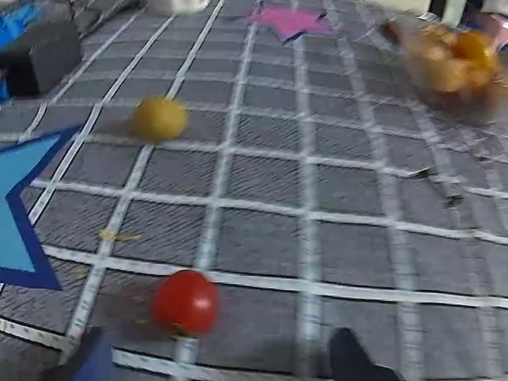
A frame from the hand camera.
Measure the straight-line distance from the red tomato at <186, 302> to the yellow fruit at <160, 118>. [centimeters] 10.6 cm
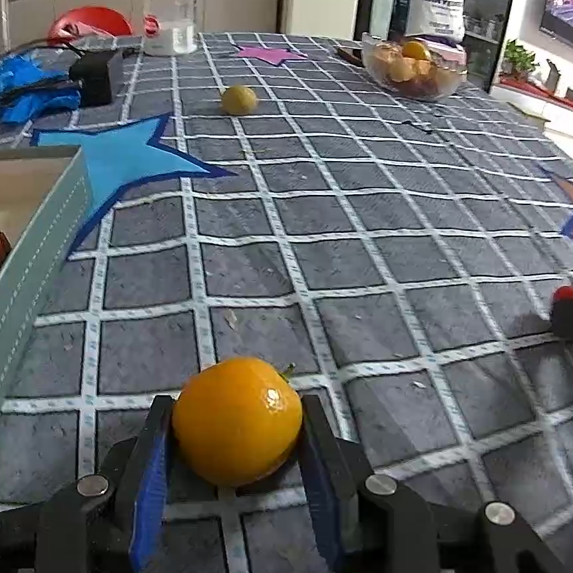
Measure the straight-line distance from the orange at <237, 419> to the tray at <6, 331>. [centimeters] 8.7 cm
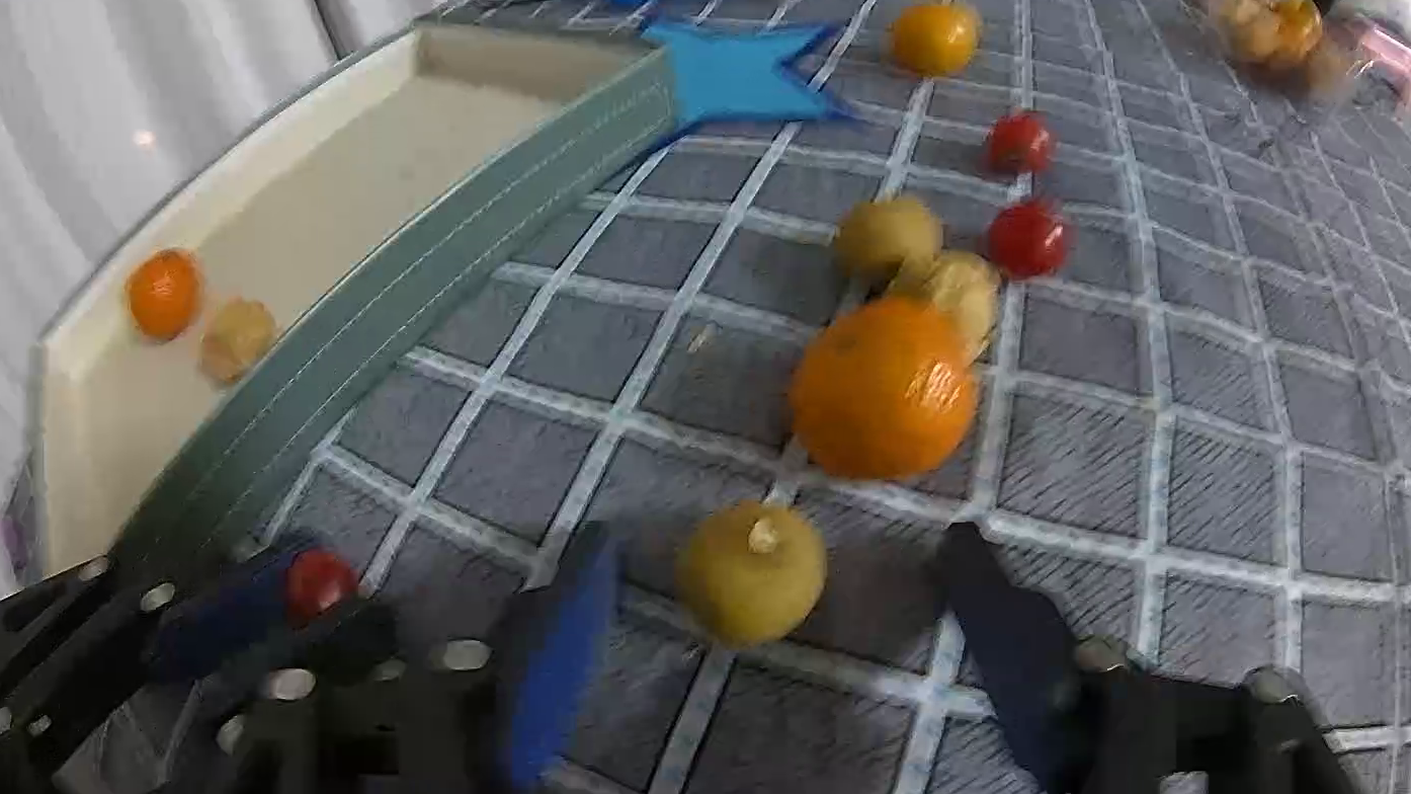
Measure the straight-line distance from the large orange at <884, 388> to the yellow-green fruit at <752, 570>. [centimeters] 4.0 cm
